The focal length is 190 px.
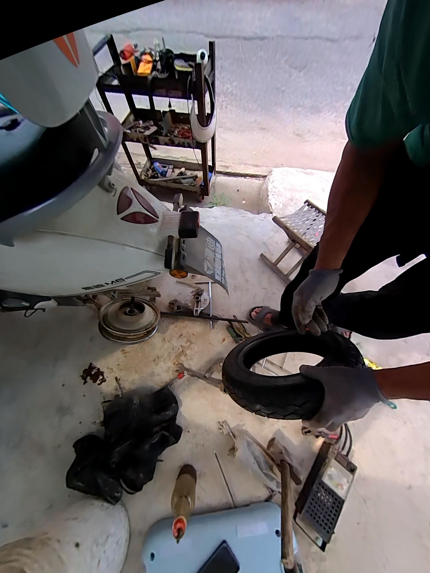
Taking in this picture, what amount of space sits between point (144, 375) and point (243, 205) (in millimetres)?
1526

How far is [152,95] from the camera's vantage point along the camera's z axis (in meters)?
1.125

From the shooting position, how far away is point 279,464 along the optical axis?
0.710 meters

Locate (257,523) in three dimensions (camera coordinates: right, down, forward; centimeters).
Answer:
(14.4, 80.1, 62.6)

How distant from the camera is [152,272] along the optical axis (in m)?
0.576

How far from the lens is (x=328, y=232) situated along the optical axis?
15.06 inches

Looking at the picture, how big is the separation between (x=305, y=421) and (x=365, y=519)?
714 mm

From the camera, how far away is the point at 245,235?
1.245 meters

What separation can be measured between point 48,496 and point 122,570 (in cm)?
38.0

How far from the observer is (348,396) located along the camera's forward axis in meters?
0.336

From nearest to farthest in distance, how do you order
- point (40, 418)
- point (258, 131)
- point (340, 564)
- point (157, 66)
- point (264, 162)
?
point (340, 564) → point (40, 418) → point (157, 66) → point (264, 162) → point (258, 131)

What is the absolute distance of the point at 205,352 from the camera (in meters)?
0.915

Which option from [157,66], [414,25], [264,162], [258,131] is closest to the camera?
[414,25]

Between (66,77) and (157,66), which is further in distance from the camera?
(157,66)

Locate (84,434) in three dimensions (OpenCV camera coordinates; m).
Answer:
(-0.560, 0.639, 0.798)

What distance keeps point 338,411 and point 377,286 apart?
3.745 feet

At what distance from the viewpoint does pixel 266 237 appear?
1.233 m

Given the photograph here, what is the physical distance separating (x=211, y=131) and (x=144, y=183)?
2.364 feet

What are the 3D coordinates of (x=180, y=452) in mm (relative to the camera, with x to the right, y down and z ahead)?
(-140, 677, 759)

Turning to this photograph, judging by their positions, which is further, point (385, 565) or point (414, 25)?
point (385, 565)

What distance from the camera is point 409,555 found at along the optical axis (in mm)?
630

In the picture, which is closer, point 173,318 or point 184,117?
point 173,318

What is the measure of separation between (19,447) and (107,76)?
6.290ft
